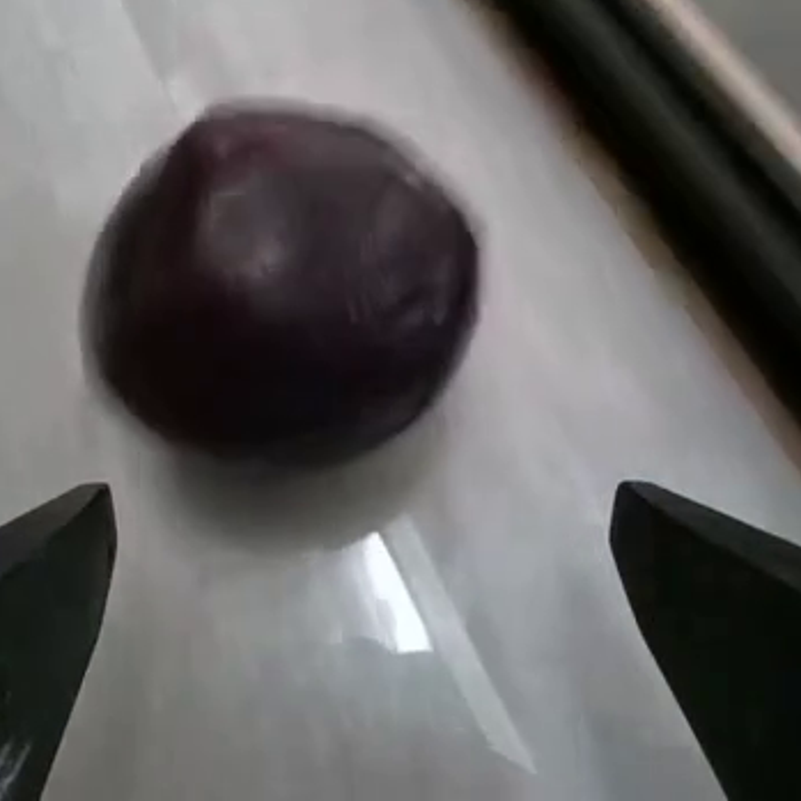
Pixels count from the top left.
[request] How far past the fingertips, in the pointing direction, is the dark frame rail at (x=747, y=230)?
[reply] 3.4 inches
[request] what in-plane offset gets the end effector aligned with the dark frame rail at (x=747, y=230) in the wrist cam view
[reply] 3.8 inches to the right; 1.2 inches up
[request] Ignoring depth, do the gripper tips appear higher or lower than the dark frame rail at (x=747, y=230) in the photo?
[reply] lower
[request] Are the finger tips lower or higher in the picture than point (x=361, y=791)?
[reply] higher
